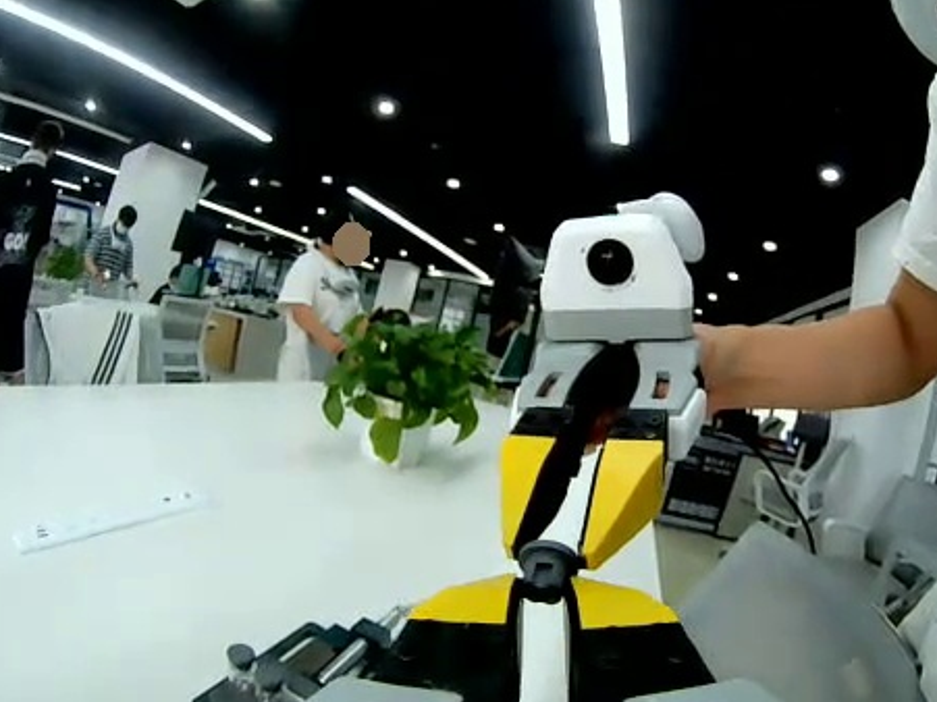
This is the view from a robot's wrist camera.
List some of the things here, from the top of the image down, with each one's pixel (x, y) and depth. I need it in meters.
1. office chair: [183, 322], 2.333 m
2. green potted plant: [404, 379], 0.791 m
3. office chair: [805, 482], 2.211 m

